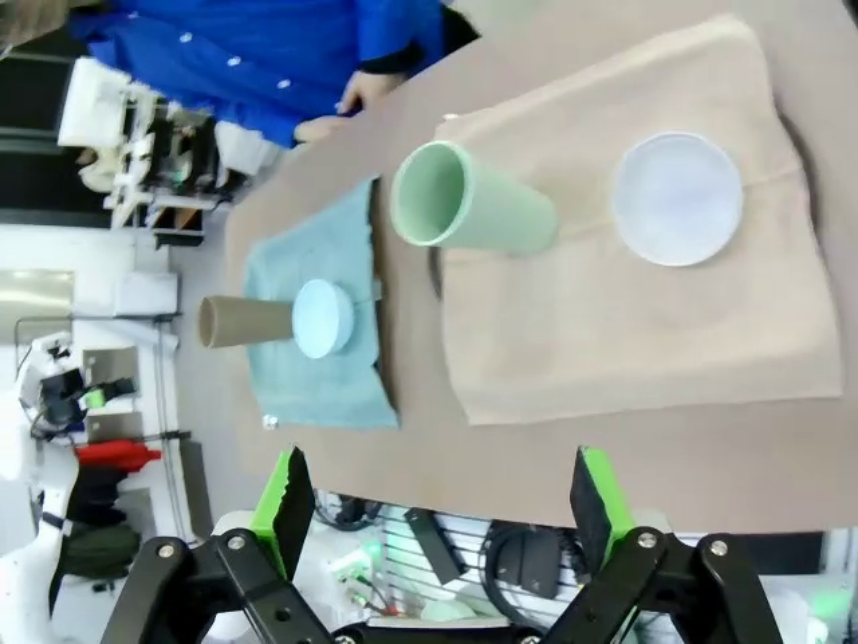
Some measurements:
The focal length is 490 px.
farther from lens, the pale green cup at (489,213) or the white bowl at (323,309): the white bowl
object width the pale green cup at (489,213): 7 cm
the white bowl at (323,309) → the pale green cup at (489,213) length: 36 cm
